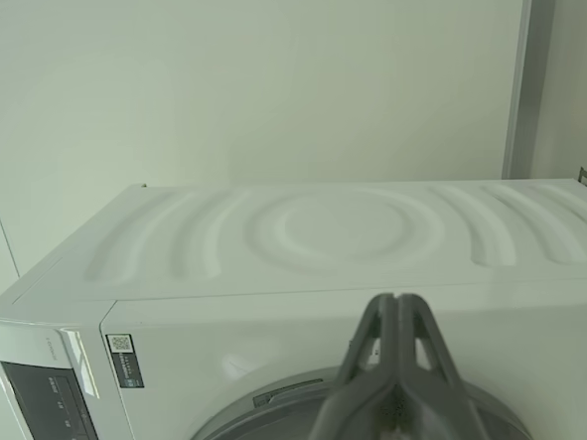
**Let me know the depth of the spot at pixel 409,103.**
1058mm

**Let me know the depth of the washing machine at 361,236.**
679mm

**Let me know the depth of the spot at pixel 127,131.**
1100mm

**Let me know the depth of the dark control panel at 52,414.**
533mm

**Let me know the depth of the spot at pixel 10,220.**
1163mm

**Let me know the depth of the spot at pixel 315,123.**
1078mm

